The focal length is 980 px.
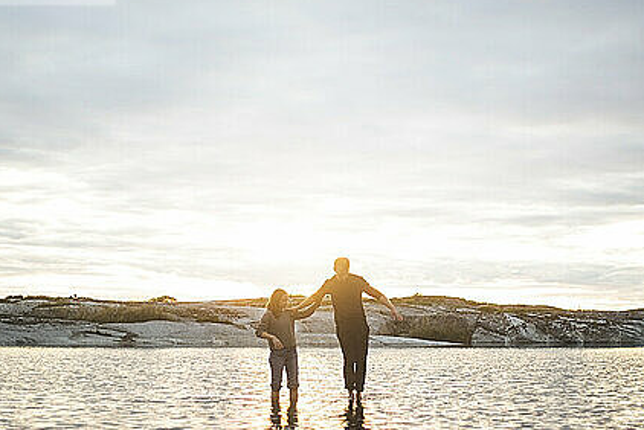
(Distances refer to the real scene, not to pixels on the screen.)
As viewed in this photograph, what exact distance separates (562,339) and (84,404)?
2420 inches

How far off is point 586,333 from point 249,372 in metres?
53.2

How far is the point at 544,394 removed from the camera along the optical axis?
24.8 meters

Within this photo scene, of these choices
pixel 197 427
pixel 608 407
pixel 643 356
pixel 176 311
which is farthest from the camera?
pixel 176 311

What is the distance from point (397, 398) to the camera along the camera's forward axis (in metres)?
23.4

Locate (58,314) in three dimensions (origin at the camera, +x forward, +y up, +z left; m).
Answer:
(69.81, -7.07, 18.62)

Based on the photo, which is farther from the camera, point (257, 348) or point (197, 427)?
point (257, 348)

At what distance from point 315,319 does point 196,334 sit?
11611 mm

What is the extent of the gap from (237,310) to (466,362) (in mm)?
32417

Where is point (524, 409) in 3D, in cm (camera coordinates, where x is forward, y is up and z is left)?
(2091, -416, -432)

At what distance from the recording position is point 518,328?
7578 cm

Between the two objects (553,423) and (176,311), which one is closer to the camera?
(553,423)

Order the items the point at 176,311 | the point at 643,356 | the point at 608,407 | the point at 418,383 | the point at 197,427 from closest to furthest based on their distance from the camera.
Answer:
1. the point at 197,427
2. the point at 608,407
3. the point at 418,383
4. the point at 643,356
5. the point at 176,311

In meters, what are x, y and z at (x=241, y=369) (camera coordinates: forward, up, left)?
(34.01, -5.36, 2.77)

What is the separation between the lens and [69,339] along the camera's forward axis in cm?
5731

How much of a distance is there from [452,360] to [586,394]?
17838 mm

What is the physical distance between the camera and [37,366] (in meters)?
34.1

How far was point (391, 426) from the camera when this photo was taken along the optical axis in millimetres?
17842

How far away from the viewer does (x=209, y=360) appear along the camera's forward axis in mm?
40123

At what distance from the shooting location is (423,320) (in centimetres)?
7156

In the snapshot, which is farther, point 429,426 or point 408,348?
point 408,348

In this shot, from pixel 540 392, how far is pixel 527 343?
5030 centimetres

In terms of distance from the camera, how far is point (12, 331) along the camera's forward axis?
57.7 m
